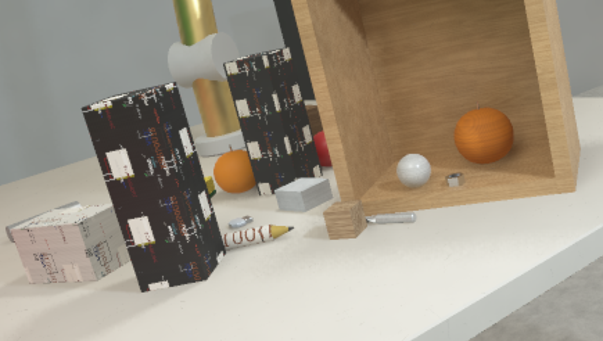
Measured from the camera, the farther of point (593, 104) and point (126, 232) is point (593, 104).
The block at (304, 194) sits 35 inches from the camera.
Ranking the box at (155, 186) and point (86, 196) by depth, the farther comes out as point (86, 196).
